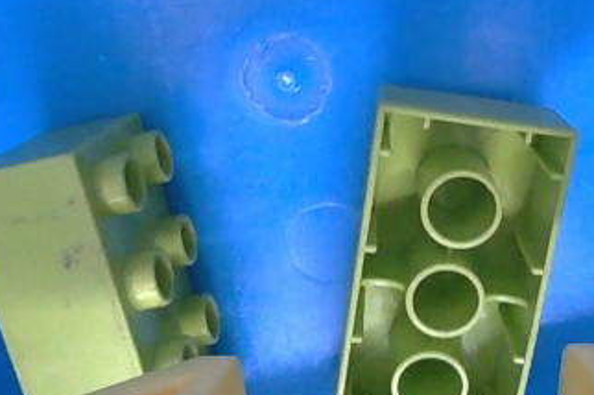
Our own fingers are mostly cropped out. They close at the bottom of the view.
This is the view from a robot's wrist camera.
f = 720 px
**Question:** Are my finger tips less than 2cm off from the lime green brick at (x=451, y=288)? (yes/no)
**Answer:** no

